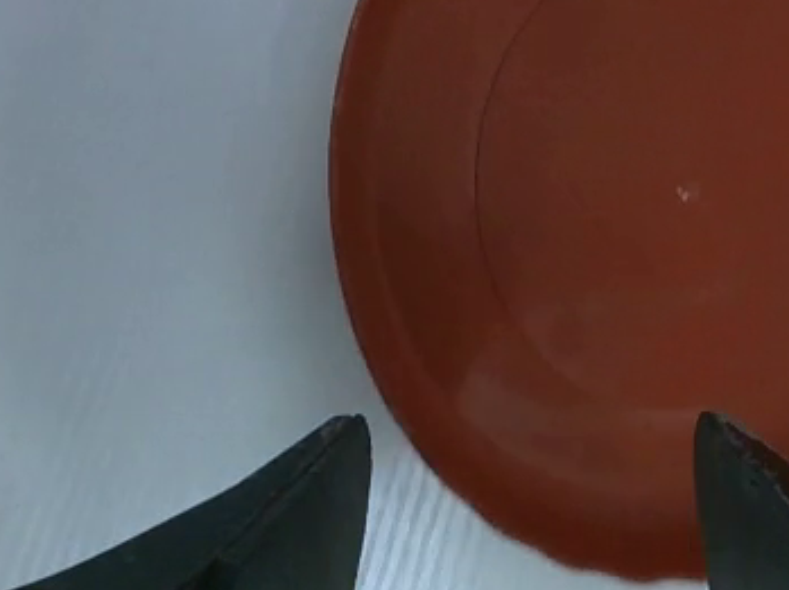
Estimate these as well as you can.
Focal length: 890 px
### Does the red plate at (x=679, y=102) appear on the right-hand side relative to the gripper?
yes

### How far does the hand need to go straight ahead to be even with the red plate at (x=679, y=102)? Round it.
around 7 centimeters

